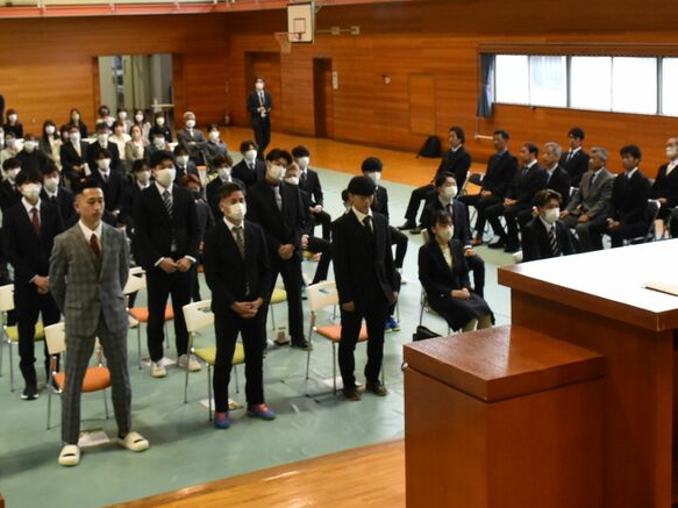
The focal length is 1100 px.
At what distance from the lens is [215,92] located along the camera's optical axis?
33.5 m

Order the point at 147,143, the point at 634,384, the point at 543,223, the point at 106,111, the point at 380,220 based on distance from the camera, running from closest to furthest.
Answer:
the point at 634,384 < the point at 380,220 < the point at 543,223 < the point at 147,143 < the point at 106,111

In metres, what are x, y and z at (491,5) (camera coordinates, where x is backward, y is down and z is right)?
(-22.12, -5.06, 3.10)

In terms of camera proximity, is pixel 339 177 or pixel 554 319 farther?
pixel 339 177

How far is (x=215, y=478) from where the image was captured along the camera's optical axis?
7.61 metres

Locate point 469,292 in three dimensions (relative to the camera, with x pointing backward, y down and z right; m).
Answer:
(-9.31, 0.32, 1.10)

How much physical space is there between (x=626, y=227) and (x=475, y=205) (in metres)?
2.82

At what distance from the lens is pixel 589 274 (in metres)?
4.69

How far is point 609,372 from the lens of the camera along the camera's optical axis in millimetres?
4388

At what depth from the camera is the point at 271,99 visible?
3035 centimetres

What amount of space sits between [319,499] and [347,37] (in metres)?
22.5

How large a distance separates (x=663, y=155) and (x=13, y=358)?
12159 mm

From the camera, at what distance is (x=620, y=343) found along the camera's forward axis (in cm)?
431

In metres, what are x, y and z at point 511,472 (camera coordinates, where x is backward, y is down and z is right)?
(-4.28, 0.85, 0.67)

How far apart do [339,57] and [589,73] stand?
29.1 feet

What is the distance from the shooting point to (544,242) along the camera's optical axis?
37.9ft

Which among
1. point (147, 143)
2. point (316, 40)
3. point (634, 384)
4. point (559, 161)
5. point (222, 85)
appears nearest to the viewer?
point (634, 384)

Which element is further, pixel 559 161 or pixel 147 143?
pixel 147 143

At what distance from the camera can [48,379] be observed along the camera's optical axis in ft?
28.7

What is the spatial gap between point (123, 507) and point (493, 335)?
2.43 metres

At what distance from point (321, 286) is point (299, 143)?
19.1 meters

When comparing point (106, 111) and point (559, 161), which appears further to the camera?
point (106, 111)

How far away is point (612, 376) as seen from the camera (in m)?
4.37
